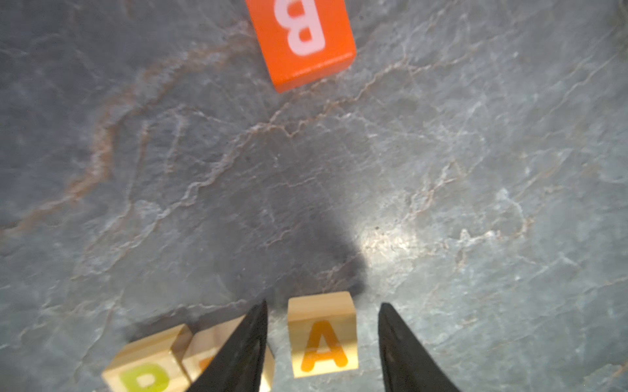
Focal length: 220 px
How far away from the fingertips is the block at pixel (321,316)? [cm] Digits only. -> 0.3
